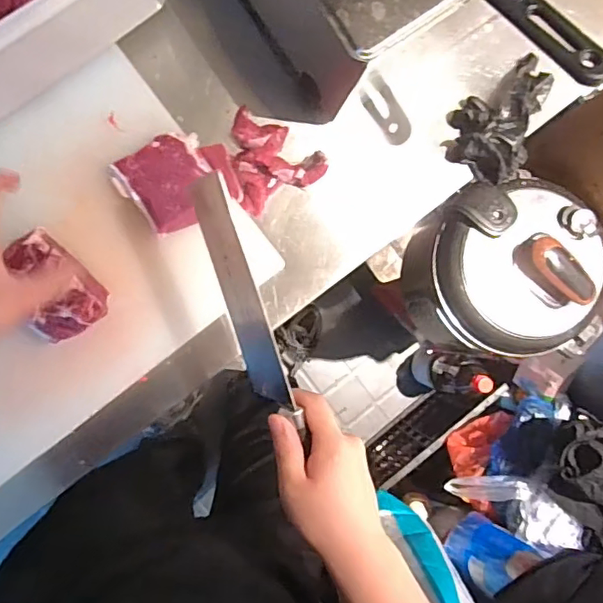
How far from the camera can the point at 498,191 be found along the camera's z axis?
78.4 cm

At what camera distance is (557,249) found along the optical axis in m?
0.73

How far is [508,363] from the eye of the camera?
111.0 cm

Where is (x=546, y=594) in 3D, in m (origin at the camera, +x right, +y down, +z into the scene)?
(0.371, 0.443, 0.824)

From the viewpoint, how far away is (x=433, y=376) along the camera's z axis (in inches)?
50.05

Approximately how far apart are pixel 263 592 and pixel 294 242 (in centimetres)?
34.6

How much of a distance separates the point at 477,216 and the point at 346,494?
48.8 cm

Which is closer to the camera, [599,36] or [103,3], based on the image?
[103,3]

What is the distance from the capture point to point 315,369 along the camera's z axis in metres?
1.34

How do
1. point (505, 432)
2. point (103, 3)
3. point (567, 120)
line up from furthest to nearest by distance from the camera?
point (505, 432)
point (567, 120)
point (103, 3)

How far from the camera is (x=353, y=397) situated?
134.6cm

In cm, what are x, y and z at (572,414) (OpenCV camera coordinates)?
(51.1, 21.4, 102.9)

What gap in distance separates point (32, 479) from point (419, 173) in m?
0.54

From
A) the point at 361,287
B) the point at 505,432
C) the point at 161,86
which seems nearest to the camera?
the point at 161,86

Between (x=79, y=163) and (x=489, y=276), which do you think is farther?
(x=489, y=276)

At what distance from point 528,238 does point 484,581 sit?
0.59 metres

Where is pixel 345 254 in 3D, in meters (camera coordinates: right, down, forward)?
(0.049, -0.052, 0.608)

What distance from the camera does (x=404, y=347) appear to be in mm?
1378

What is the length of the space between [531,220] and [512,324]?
0.497ft

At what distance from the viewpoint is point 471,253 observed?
77.6cm

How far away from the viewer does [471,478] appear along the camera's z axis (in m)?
1.05

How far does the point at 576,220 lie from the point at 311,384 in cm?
74.7
